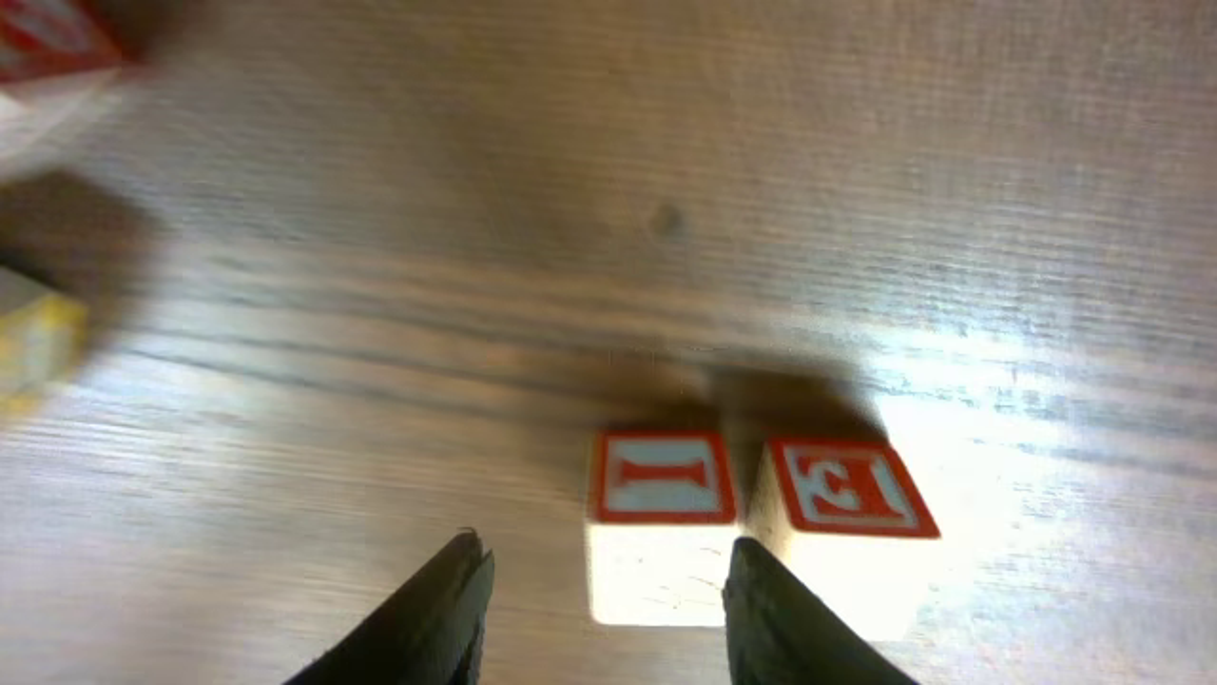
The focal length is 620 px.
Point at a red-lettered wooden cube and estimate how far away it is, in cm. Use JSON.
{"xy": [660, 495], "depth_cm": 12.5}
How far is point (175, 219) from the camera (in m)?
0.12
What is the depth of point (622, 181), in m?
0.12
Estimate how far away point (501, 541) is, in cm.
16.5
